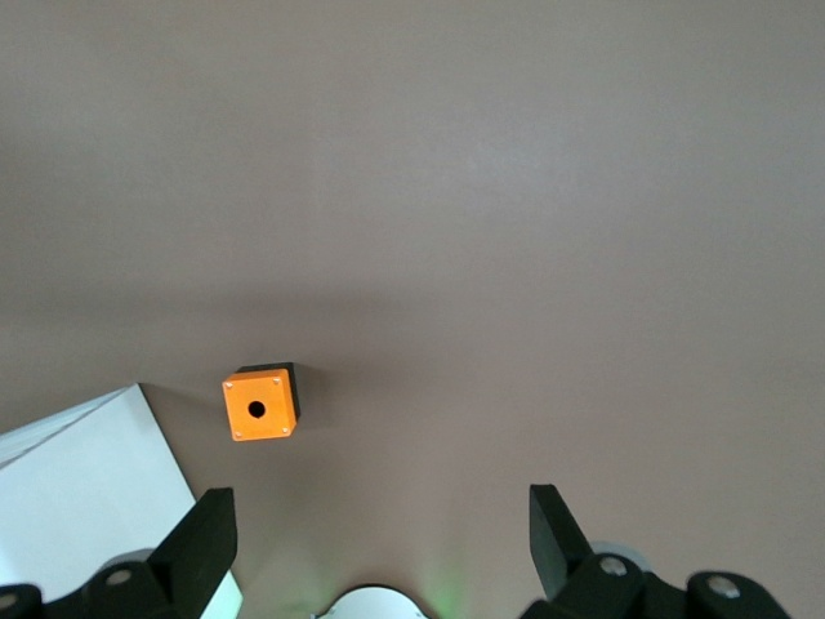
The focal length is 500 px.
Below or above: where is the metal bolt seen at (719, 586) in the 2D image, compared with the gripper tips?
below
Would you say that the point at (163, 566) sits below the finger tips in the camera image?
yes
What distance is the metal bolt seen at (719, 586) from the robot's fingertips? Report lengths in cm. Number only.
9.8
